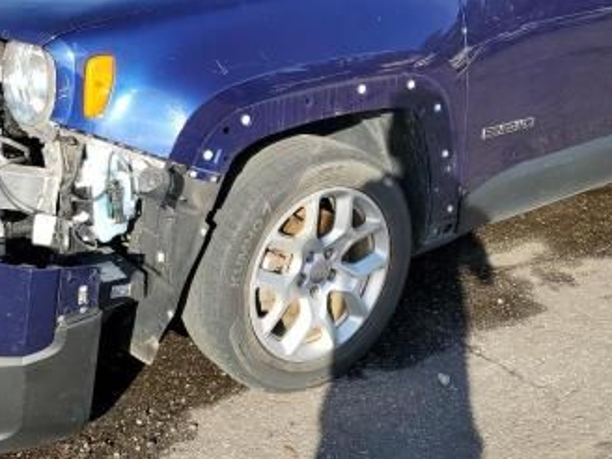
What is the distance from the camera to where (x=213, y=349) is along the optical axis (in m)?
3.20

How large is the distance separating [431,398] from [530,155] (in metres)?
1.04

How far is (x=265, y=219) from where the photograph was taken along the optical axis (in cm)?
307

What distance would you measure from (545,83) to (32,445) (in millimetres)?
2225

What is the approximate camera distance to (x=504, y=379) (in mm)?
3644

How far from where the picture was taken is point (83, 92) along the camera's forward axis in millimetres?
2744

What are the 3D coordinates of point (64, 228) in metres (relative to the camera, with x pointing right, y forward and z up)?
(-0.67, 2.85, 0.00)

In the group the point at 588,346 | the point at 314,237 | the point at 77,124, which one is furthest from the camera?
the point at 588,346

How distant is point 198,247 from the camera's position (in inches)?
116

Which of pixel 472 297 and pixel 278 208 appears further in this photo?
pixel 472 297

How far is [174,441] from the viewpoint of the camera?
3.21m

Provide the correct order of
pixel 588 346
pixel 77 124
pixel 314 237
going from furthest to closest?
pixel 588 346 → pixel 314 237 → pixel 77 124

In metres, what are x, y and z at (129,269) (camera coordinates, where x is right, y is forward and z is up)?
(-0.49, 2.87, -0.11)

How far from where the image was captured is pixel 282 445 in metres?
3.21

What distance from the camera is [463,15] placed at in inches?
136

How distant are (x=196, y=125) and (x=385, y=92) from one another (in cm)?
74

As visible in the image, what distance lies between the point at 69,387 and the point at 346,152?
1100mm

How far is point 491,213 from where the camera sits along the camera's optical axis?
154 inches

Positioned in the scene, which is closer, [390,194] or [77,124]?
[77,124]

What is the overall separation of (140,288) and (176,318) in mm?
491

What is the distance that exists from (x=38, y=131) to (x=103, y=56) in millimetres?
284

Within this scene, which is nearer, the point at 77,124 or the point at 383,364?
the point at 77,124

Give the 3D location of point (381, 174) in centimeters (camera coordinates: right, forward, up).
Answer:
(25, 334, 18)
